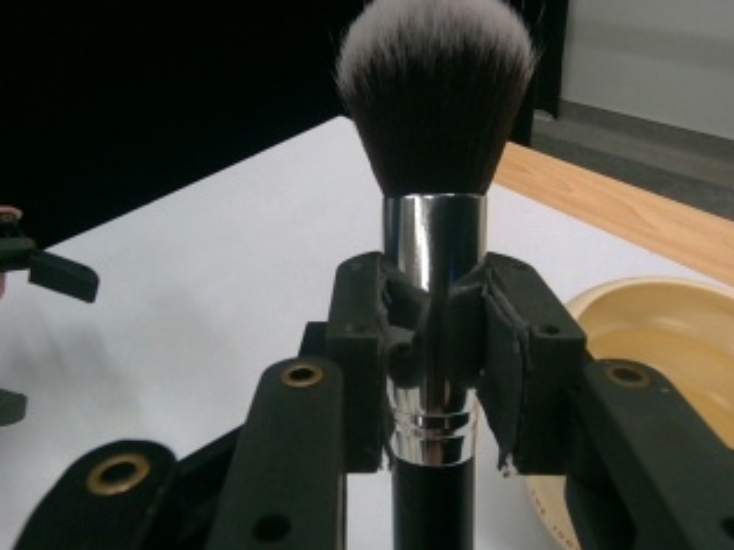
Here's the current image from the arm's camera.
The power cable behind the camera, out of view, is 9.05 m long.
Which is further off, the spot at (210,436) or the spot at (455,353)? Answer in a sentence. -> Between the spot at (210,436) and the spot at (455,353), the one lying at greater depth is the spot at (210,436).
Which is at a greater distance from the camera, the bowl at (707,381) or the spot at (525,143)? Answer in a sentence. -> Checking the bowl at (707,381) against the spot at (525,143), the farther from the camera turns out to be the spot at (525,143).
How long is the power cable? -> The power cable is 9.05 m long.
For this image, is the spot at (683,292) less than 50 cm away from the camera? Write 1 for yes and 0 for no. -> 1
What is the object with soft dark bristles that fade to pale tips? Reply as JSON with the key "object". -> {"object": "makeup brush"}
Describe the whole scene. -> A black gripper holds an upright object above a table with a white surface. A yellowish round container sits at the right, and part of another dark gripper shows at the left edge. The background is black on the left, with a pale wall on the right.
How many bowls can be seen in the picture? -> Just one bowl
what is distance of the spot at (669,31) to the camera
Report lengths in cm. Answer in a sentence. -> The spot at (669,31) has a depth from the camera of 143.3 cm.
